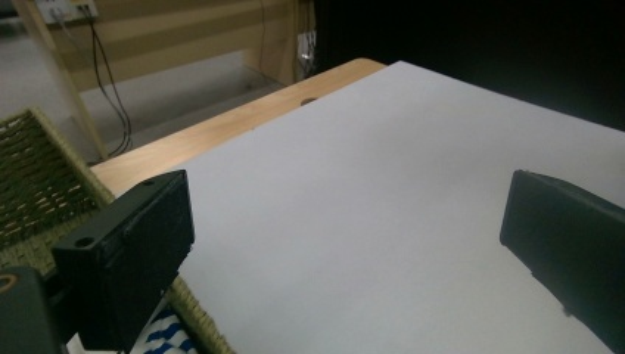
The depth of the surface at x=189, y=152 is 17.9 in.
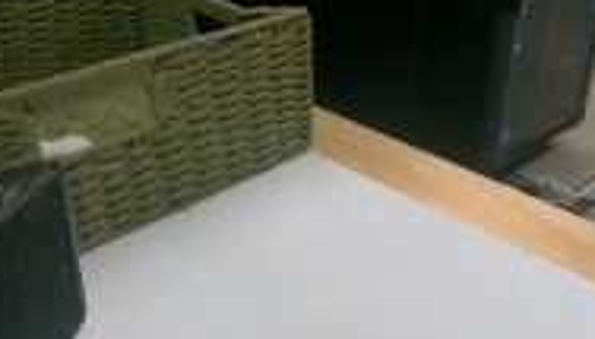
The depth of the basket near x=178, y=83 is 18.9 in.
